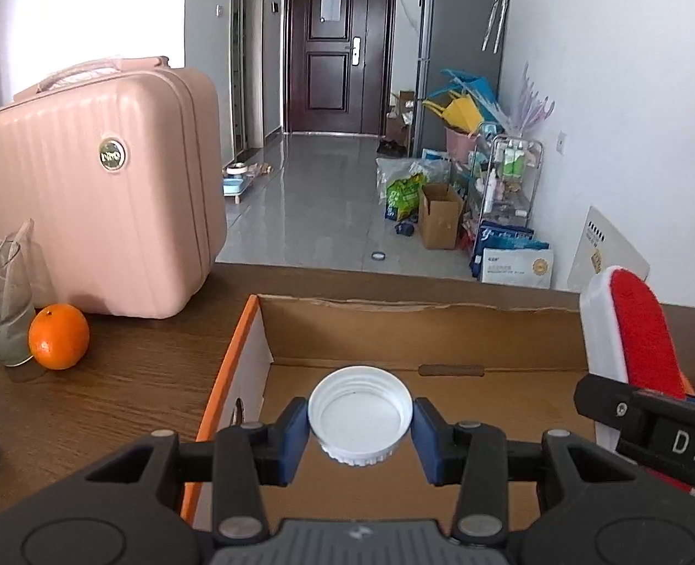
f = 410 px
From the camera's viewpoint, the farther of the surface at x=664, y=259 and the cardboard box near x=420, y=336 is the surface at x=664, y=259.
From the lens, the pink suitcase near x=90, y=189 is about 29.6 cm away.
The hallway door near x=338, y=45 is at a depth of 393.9 cm.
